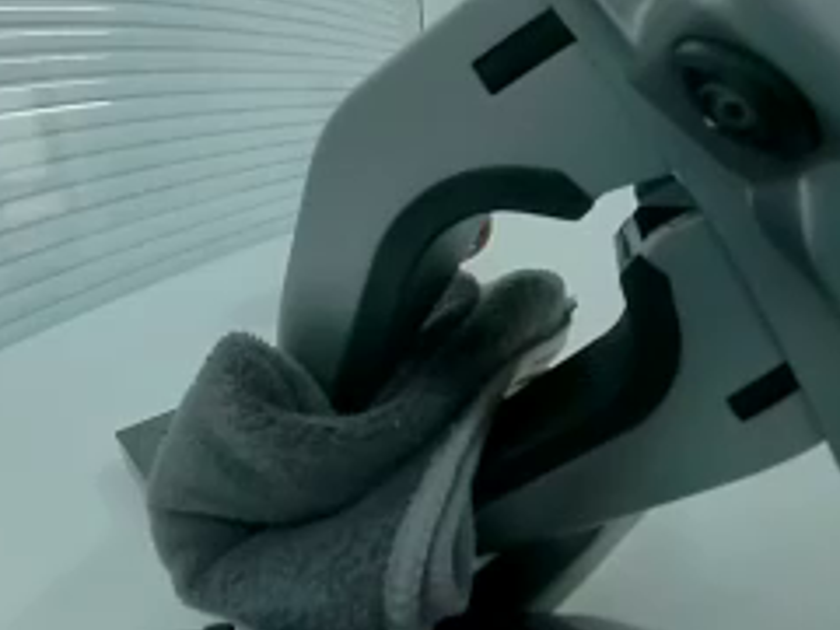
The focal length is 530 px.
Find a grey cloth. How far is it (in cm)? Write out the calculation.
Location: (316, 498)
Edge pixels: (194, 379), (470, 479)
Size in pixels = √((470 - 194)² + (479 - 379)²) = 294 px
Actual size ≈ 6.7 cm
Depth = focal length × actual size / size in pixels = 530 × 6.7 / 294 = 12.1 cm
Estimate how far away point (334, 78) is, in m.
0.653
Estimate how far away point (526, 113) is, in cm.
9.4
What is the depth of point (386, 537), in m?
0.113
